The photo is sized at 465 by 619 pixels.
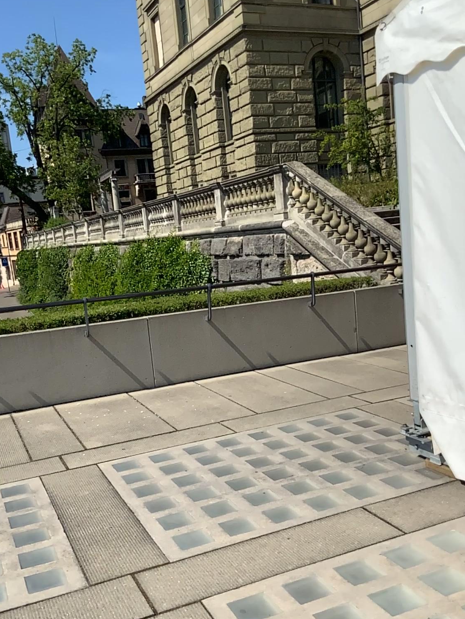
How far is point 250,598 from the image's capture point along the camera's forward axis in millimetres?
2805

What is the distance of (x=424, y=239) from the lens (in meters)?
3.93

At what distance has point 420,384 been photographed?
13.2 ft

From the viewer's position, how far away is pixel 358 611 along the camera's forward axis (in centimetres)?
262

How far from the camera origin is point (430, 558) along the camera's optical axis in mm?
3004

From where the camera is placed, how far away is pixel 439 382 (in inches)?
154

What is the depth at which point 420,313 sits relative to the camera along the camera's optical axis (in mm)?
3965

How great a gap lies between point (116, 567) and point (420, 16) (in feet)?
11.0

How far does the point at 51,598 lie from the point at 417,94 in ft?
10.7

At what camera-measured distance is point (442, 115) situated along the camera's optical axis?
3621mm

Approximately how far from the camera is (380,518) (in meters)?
3.48

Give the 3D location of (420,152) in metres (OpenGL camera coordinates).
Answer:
(1.10, 0.92, -3.85)

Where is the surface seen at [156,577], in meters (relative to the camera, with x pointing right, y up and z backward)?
(-0.36, -1.27, -3.08)

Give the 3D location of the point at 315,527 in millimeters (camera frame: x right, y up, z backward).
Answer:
(440, -1159, -3449)
